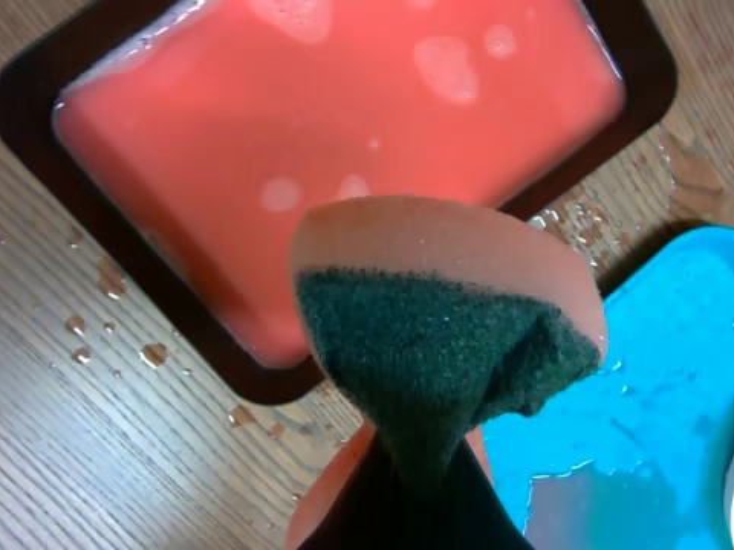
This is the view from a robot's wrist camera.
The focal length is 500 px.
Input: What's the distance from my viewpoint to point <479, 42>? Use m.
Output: 0.257 m
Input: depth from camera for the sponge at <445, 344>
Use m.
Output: 0.070 m
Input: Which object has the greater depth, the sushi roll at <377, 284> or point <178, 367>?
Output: no sushi roll visible
